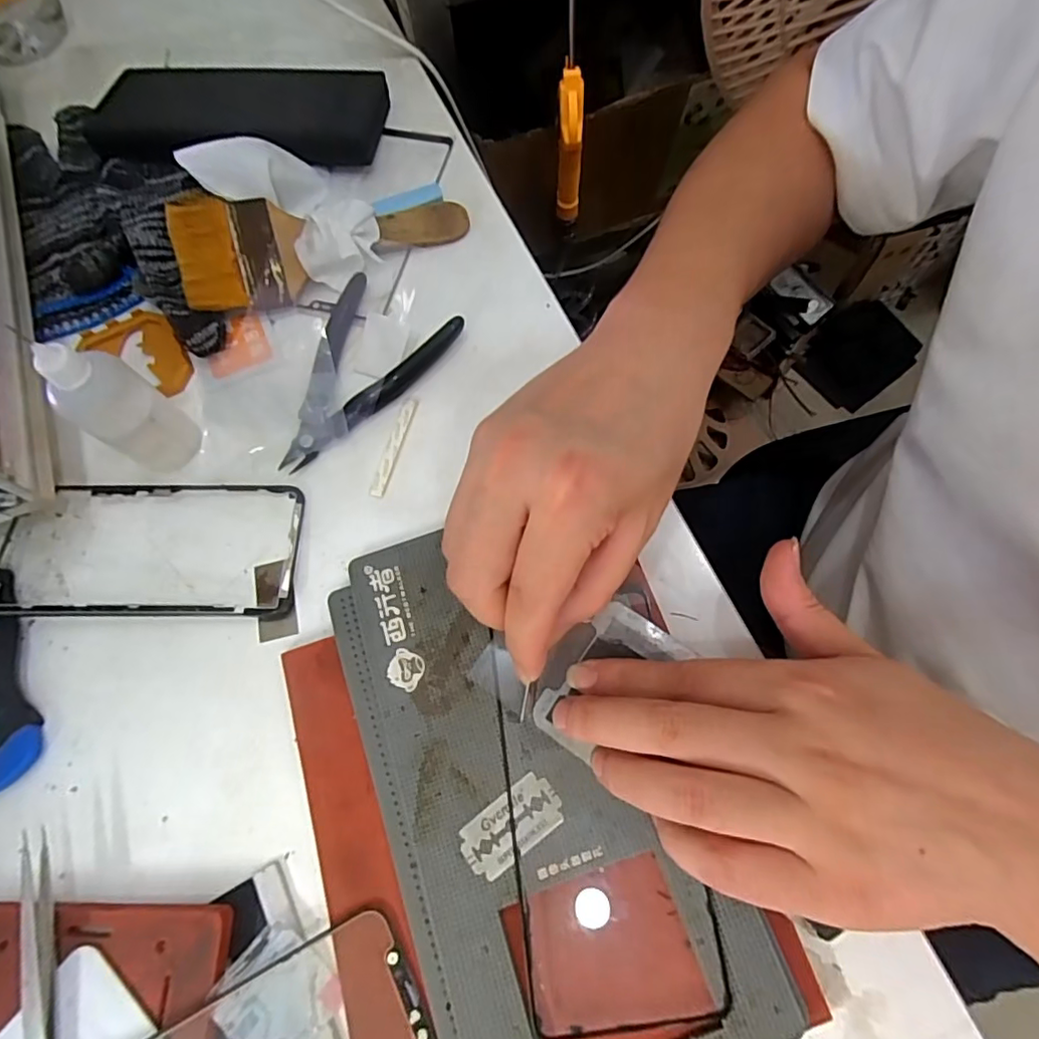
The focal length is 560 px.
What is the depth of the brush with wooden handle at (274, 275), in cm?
32.2
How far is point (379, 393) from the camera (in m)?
0.295
